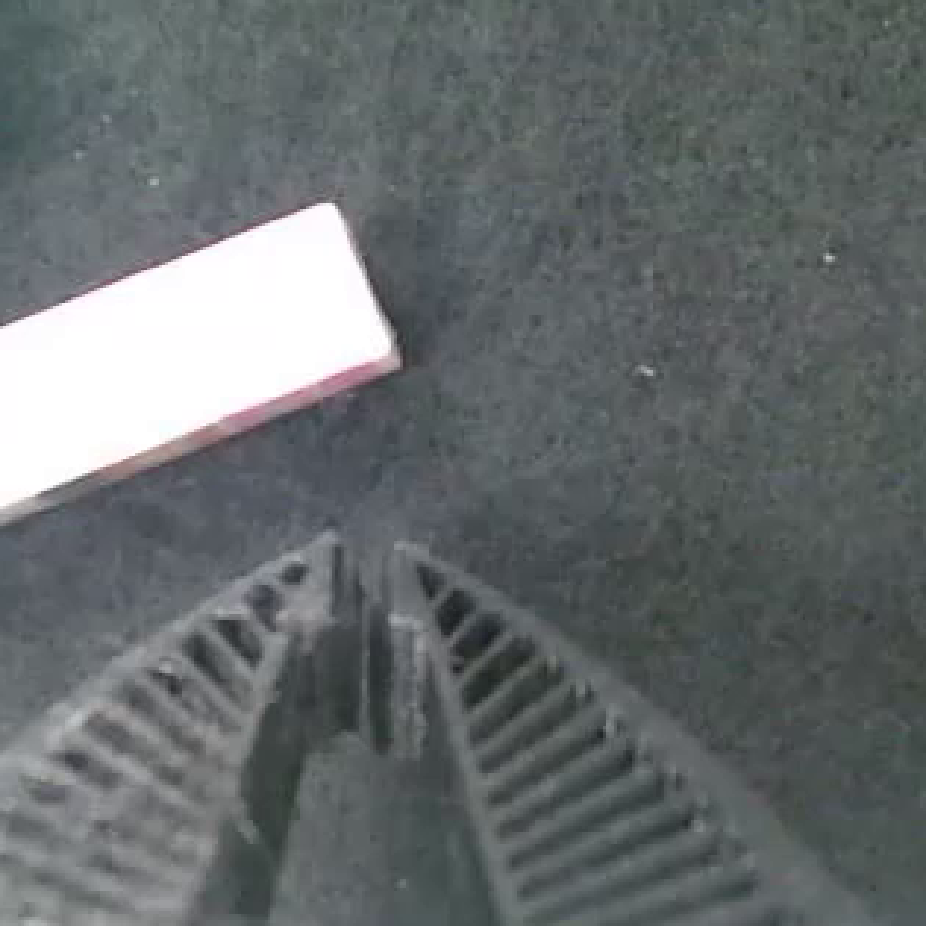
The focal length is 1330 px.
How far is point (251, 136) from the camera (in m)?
0.154
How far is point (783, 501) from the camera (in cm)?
14.8
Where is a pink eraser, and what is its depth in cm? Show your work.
Location: (69, 430)
Opposite edges: (38, 311), (103, 479)
Span in pixels = √((103 - 38)² + (479 - 311)²) = 180 px
Physical span ≈ 2.0 cm
Distance from the camera = focal length × physical span / span in pixels = 1330 × 2.0 / 180 = 14.8 cm
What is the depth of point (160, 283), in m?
0.145
